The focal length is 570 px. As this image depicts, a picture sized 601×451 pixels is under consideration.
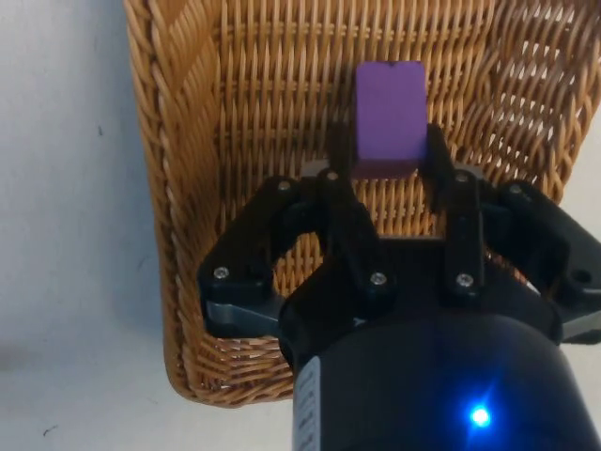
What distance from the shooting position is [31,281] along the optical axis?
33.3cm

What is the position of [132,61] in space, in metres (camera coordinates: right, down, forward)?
(-0.059, -0.061, 0.201)

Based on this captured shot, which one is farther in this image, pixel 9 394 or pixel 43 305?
pixel 9 394

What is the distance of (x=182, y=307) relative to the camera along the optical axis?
27.4cm

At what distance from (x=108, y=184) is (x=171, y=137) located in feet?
0.322

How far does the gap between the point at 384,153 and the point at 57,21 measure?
152 millimetres

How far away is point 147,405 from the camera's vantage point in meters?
0.418

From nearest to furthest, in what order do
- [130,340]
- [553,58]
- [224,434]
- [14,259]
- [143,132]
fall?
[143,132], [553,58], [14,259], [130,340], [224,434]

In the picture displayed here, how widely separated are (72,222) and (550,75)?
25.3 centimetres

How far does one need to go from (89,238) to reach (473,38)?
0.750 ft

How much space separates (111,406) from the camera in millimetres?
412

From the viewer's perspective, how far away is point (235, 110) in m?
0.279

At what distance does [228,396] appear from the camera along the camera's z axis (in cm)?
31.6

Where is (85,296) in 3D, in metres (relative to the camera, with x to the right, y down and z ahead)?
(-0.130, 0.037, 0.346)

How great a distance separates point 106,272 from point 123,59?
13.1cm

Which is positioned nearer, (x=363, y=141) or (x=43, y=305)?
(x=363, y=141)

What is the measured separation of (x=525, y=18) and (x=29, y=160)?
250 millimetres

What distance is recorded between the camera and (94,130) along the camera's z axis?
28.2 cm

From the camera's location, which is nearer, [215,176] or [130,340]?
[215,176]

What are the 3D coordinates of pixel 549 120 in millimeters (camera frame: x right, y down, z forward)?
(116, -54, 270)

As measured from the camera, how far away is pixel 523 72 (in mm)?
279

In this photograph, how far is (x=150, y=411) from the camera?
423 mm

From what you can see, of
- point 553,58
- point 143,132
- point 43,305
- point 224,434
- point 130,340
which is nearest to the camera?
point 143,132
